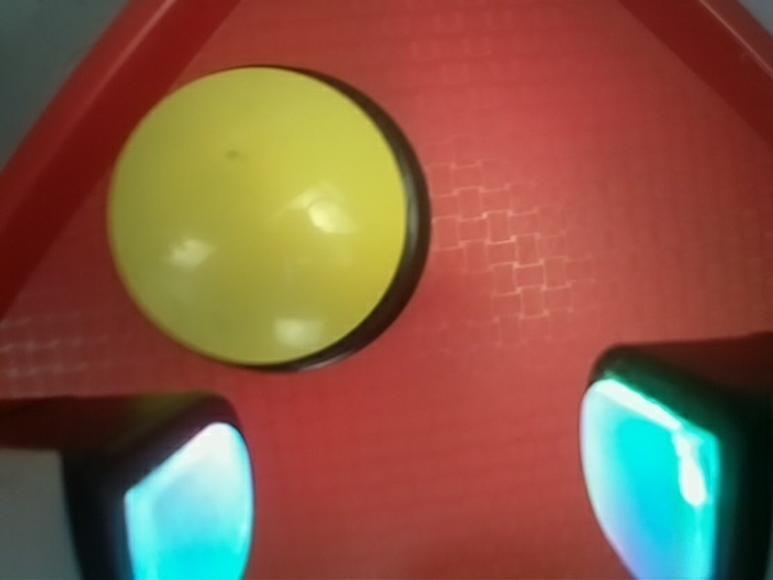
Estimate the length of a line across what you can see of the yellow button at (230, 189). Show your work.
Physical span ≈ 6.9 cm
Edges: (151, 110), (361, 320)
Apparent span = √((361 − 151)² + (320 − 110)²) = 297 px
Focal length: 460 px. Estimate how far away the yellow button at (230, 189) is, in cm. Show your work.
Distance = focal length × physical span / apparent span = 460 × 6.9 / 297 = 10.7 cm
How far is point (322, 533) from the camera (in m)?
0.14
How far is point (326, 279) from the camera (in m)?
0.10
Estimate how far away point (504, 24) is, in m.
0.15
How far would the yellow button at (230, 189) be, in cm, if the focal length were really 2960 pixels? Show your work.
Distance = focal length × physical span / apparent span = 2960 × 6.9 / 297 = 68.8 cm
